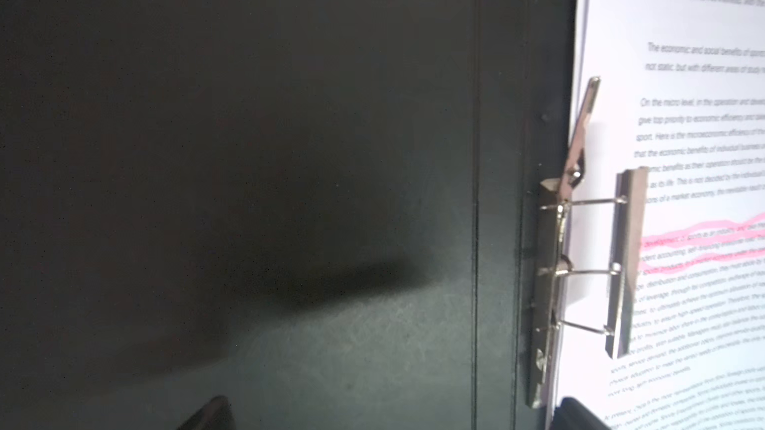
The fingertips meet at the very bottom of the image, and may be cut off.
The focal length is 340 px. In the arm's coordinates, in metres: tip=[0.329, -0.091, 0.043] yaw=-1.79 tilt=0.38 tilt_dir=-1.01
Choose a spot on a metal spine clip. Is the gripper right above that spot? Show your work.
Metal spine clip: pixel (554, 266)
Going straight down, the gripper lands at: (364, 351)
Offset right in the picture ~ 0.078 m
Offset up in the picture ~ 0.026 m
Picture right, in the arm's axes = (cos(yaw), sin(yaw)) = (cos(-1.79), sin(-1.79)) = (-0.217, -0.976)
Picture up, in the arm's axes = (-sin(yaw), cos(yaw)) = (0.976, -0.217)
Move = offset right * picture right + offset up * picture up = 0.078 * (-0.217, -0.976) + 0.026 * (0.976, -0.217) = (0.008, -0.082) m
Goal = tip + move = (0.329, -0.091) + (0.008, -0.082) = (0.337, -0.173) m
Distance to move = sqrt(0.008**2 + (-0.082)**2) = 0.082 m
Lined up (within 0.02 m)? 0.082 >= 0.02, so no
